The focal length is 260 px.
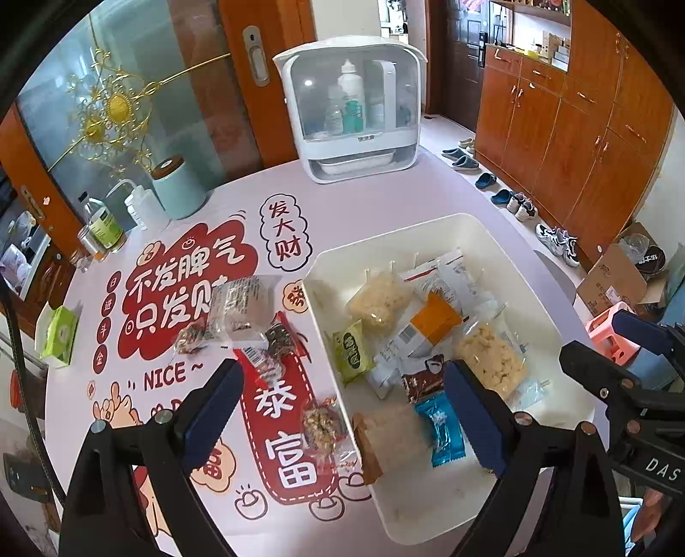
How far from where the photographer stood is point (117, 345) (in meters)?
0.356

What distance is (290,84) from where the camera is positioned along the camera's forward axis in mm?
332

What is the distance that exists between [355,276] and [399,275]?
0.205 ft

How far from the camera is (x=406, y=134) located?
441 mm

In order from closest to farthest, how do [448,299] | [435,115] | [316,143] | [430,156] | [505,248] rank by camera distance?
[448,299]
[505,248]
[316,143]
[430,156]
[435,115]

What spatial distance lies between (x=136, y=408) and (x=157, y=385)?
0.063 metres

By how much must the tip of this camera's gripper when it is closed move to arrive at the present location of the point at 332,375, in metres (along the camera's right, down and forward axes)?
(-0.007, 0.039, 0.089)

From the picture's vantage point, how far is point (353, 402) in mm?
281

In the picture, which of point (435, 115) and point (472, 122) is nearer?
point (472, 122)

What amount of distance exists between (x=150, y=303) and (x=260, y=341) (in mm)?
280

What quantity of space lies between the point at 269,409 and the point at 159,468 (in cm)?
26.4

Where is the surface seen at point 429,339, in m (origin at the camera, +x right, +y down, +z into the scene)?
(0.096, 0.053, 0.271)

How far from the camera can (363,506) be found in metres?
0.215

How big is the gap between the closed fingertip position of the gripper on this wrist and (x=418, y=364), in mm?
154

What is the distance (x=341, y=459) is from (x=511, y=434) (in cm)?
24.0

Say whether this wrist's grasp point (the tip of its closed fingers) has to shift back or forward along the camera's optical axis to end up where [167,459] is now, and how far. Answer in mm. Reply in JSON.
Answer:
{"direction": "back", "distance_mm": 81}

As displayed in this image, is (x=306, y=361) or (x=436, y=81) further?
(x=436, y=81)

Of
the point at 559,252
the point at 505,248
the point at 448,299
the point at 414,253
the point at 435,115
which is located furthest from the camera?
the point at 435,115

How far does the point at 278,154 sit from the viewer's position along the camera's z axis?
1.964 feet

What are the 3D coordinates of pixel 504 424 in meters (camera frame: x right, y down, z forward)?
(0.052, 0.042, 0.063)

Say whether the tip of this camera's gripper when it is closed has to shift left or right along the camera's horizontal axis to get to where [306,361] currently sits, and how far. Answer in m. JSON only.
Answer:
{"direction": "left", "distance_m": 0.043}

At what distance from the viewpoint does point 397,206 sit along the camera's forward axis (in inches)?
18.24

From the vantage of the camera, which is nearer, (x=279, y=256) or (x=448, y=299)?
(x=448, y=299)

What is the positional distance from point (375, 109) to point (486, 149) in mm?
1808

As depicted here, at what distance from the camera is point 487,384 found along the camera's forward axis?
0.716 feet

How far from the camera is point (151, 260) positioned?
0.466 m

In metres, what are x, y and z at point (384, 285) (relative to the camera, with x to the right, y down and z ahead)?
(0.057, -0.006, 0.337)
